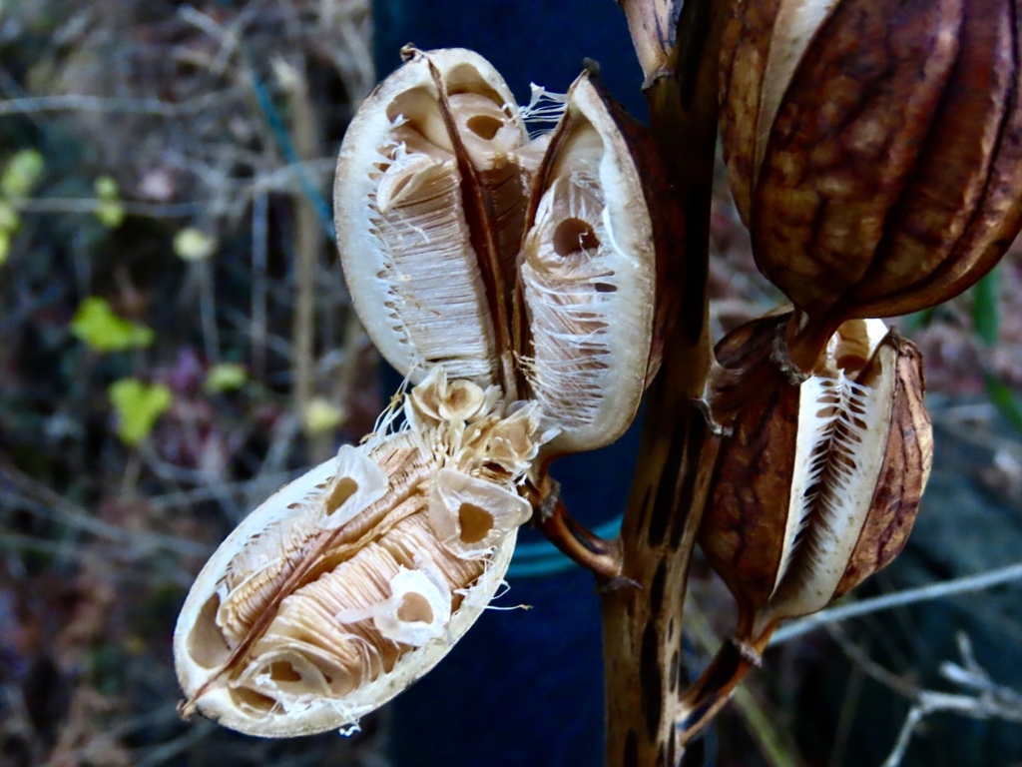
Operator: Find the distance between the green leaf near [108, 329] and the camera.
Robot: Close to 377 millimeters.
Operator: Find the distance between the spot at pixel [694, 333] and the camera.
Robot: Close to 118 millimeters.
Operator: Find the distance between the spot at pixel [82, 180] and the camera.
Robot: Close to 391 millimeters.
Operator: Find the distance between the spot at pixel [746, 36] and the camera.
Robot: Close to 104 millimeters.
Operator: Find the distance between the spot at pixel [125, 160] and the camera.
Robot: Close to 392 millimeters.
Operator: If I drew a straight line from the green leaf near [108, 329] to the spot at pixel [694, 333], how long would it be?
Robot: 290 millimeters
